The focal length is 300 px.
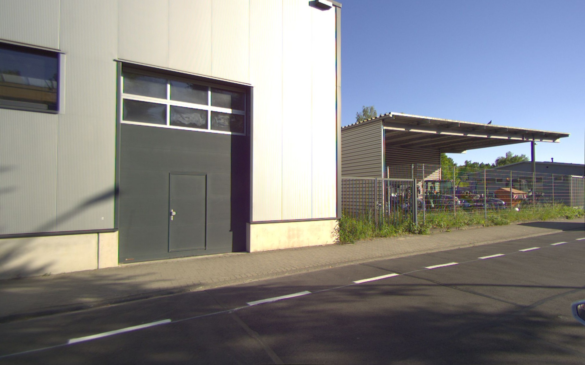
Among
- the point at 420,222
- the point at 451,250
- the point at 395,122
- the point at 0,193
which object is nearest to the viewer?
the point at 0,193

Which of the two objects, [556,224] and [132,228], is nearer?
[132,228]

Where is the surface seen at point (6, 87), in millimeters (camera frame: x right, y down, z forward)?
(-15666, -5114, 16318)

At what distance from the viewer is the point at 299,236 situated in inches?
343

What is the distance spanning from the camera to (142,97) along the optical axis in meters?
6.91

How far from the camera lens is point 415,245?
29.1 ft

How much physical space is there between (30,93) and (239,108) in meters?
16.2

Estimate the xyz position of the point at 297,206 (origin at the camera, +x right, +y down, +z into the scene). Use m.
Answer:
(0.07, 0.59, 8.64)

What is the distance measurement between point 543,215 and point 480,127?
586 centimetres

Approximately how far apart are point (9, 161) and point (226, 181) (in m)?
4.22

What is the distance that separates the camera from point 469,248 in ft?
27.3

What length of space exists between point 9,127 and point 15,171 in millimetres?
777

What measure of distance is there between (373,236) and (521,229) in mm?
7000

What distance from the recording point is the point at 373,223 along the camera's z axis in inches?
435

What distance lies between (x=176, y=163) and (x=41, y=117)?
2.61 metres

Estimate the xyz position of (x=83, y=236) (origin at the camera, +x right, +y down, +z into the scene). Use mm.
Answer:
(-4286, 1015, 6073)

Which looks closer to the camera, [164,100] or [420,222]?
[164,100]

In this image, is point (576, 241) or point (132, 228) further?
point (576, 241)

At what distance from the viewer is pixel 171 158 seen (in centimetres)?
720

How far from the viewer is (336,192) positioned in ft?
30.8

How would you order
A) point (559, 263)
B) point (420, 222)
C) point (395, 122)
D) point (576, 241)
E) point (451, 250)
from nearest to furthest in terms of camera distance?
point (559, 263) → point (451, 250) → point (576, 241) → point (420, 222) → point (395, 122)

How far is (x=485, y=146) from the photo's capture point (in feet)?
91.8

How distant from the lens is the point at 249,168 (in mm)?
7906
